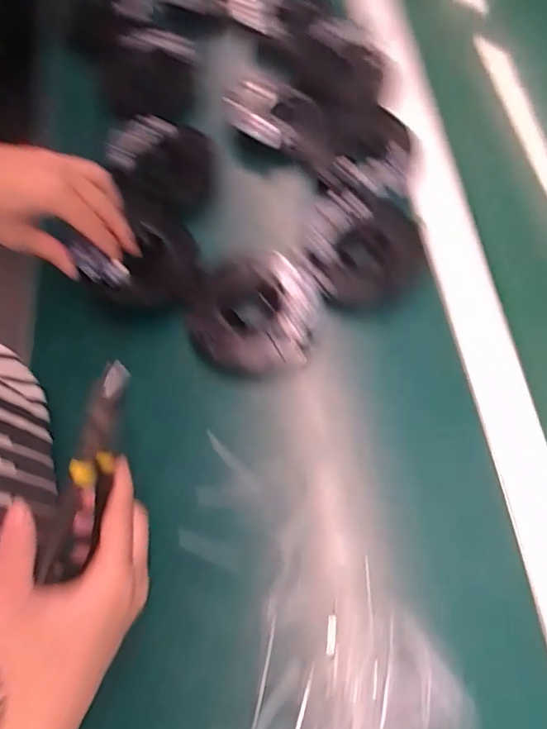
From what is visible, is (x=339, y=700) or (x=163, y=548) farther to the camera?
(x=163, y=548)

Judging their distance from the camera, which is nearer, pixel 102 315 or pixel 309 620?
pixel 309 620

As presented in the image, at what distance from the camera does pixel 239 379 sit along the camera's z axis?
37.9cm

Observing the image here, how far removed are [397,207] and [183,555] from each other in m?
0.322

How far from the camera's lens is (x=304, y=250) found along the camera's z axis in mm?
402

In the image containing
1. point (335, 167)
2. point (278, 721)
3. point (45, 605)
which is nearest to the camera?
point (45, 605)

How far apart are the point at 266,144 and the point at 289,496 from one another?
319 mm

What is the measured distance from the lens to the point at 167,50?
49.3 cm

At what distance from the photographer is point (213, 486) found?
1.142 feet

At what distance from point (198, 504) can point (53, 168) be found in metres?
0.248

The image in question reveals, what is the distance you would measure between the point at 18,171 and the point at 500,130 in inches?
33.52

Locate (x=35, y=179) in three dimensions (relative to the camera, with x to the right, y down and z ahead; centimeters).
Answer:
(-15.5, -12.0, 31.8)

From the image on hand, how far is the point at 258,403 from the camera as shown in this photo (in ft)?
1.226

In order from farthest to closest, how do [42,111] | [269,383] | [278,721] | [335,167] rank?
1. [42,111]
2. [335,167]
3. [269,383]
4. [278,721]

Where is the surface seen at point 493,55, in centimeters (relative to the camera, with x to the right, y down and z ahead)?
(50.6, -70.9, 112.1)

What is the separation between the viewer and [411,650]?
0.997ft

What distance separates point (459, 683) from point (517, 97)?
4.228 feet

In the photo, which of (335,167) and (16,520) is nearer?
(16,520)

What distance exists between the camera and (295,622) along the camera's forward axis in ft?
1.037

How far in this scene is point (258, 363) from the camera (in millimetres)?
382

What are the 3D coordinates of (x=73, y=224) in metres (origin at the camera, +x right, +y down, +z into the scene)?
(-0.140, -0.099, 0.343)

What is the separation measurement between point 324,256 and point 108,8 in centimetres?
38.7

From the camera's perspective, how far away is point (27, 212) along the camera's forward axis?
1.078 ft
